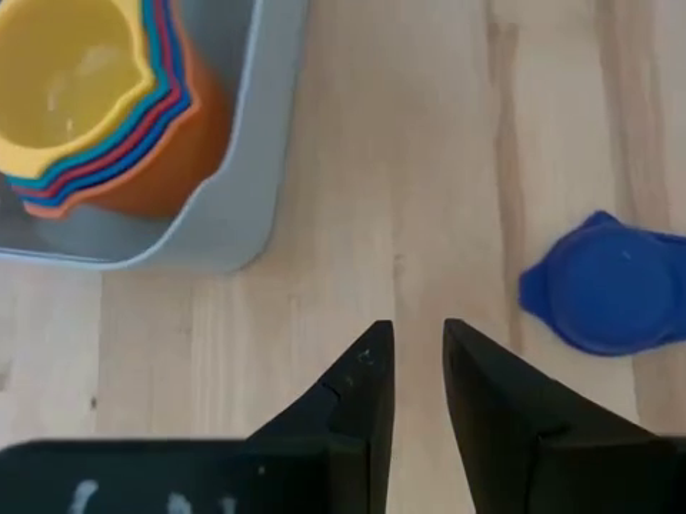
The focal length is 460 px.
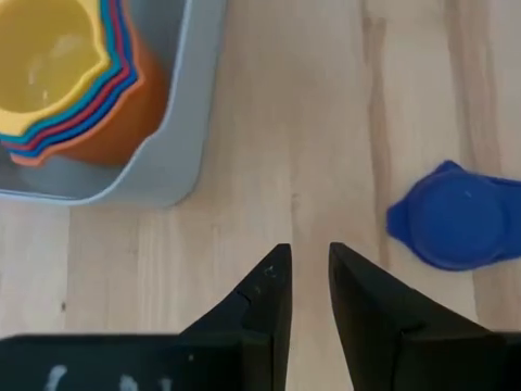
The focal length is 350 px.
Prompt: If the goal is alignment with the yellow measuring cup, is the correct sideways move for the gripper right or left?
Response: Left

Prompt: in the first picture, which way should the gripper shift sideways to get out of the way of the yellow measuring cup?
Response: Right

